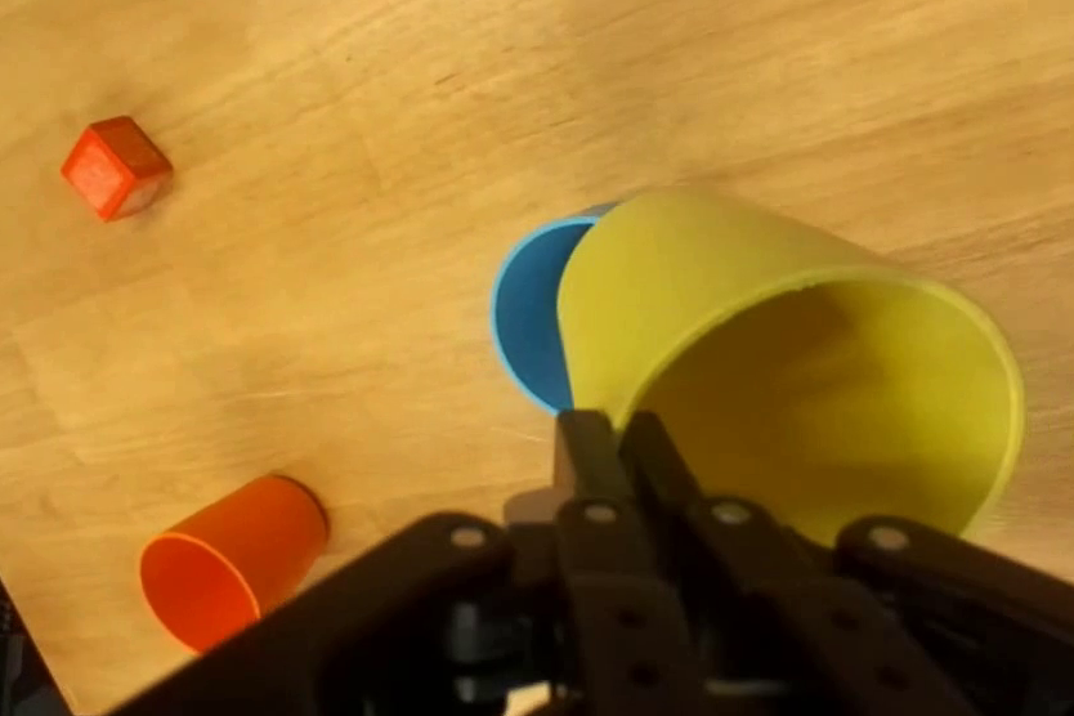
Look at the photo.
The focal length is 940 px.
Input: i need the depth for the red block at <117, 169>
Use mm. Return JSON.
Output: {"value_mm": 464}
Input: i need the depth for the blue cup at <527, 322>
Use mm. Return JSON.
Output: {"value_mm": 354}
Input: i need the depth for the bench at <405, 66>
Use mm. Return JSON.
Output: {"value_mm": 409}
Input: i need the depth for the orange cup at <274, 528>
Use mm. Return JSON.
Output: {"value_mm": 495}
